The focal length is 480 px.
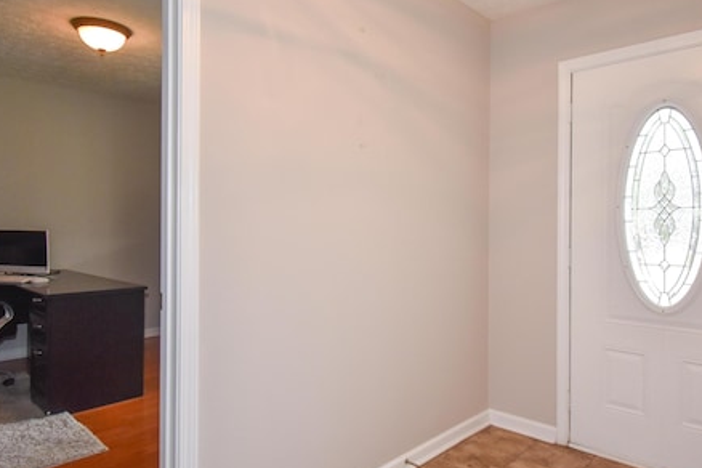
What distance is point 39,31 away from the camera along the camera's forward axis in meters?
3.73

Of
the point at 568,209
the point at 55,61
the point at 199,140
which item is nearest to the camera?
the point at 199,140

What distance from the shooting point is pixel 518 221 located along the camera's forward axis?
2.98 m

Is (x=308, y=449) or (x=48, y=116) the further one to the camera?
(x=48, y=116)

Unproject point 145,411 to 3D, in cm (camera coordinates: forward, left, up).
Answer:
(352, 143, -124)

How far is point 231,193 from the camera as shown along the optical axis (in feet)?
5.97

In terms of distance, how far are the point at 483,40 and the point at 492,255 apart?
1.41 metres

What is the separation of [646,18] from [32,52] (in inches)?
180

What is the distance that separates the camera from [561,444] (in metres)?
2.76

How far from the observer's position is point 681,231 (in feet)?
7.68

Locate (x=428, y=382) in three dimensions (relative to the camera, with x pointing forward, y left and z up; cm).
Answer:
(271, -45, -84)

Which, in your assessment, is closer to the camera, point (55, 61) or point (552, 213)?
point (552, 213)

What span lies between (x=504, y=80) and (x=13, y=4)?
3.18 m

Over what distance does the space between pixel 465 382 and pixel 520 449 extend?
479mm

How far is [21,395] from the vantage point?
3921 millimetres

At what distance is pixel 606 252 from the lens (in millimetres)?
2597

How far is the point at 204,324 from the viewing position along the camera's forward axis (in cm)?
175

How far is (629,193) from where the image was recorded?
2.51m

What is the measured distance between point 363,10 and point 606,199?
5.43 ft

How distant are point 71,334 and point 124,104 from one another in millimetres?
3081

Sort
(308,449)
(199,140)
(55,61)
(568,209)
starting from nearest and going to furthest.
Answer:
(199,140)
(308,449)
(568,209)
(55,61)

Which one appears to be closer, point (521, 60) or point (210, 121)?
point (210, 121)

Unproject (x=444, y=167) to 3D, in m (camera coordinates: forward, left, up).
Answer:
(2.79, -0.56, 0.39)
